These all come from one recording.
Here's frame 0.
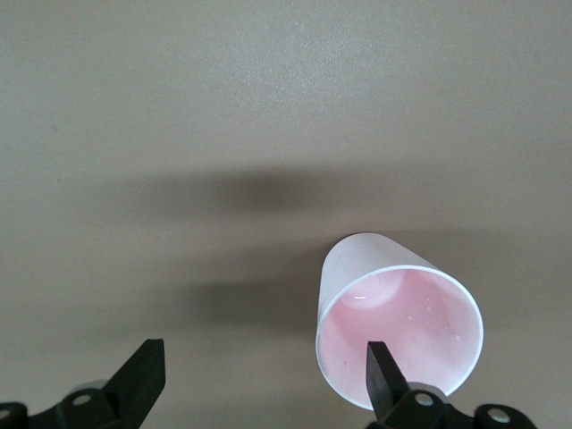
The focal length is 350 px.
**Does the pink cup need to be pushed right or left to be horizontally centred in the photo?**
Left

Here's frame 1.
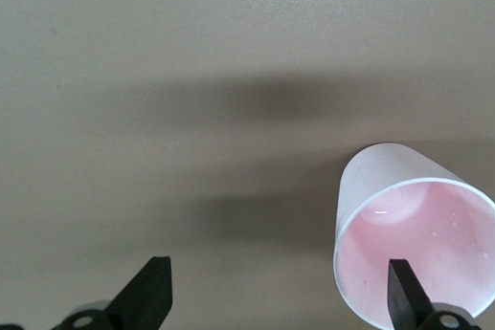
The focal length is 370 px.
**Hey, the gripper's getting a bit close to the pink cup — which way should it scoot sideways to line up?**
Right

